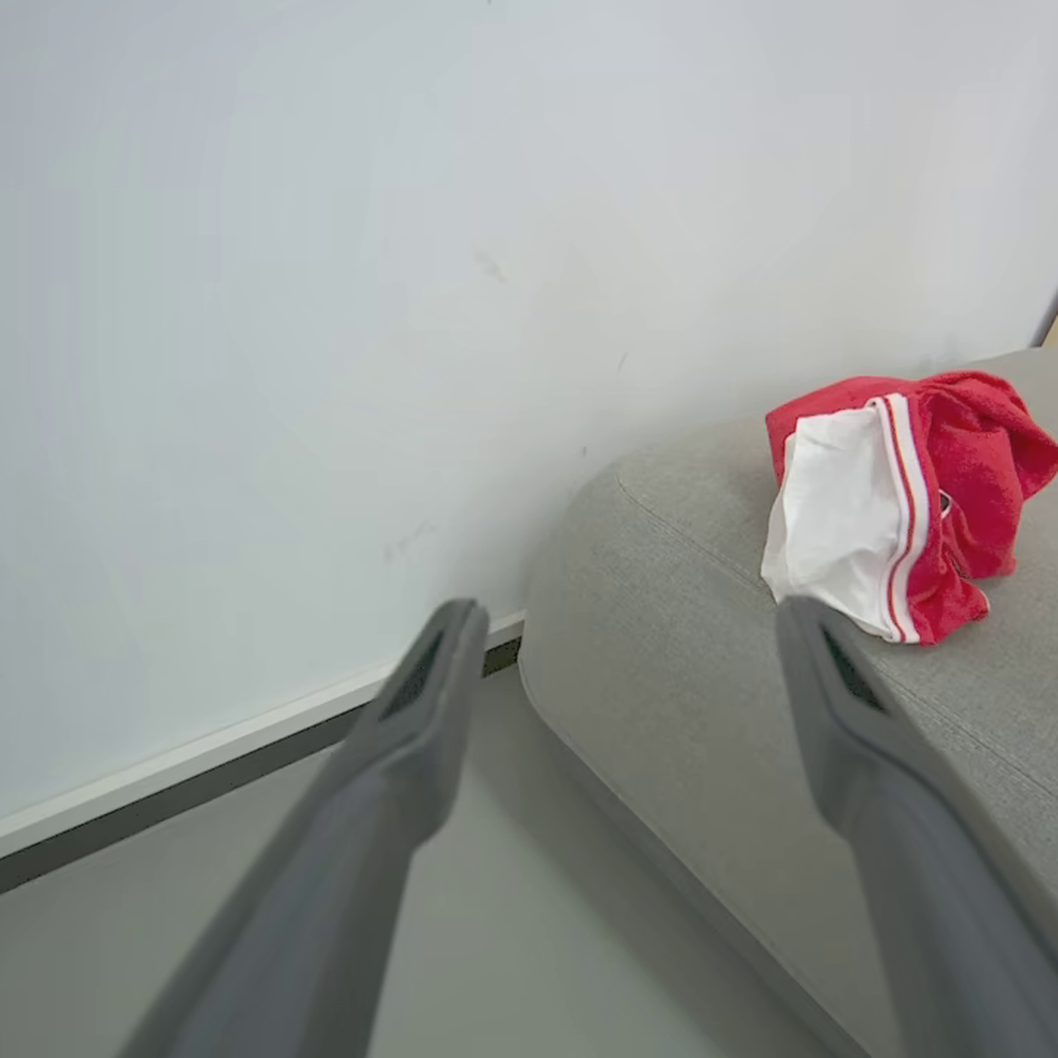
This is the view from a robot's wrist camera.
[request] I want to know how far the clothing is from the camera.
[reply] roughly 40.6 cm
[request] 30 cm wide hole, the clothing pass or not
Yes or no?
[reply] yes
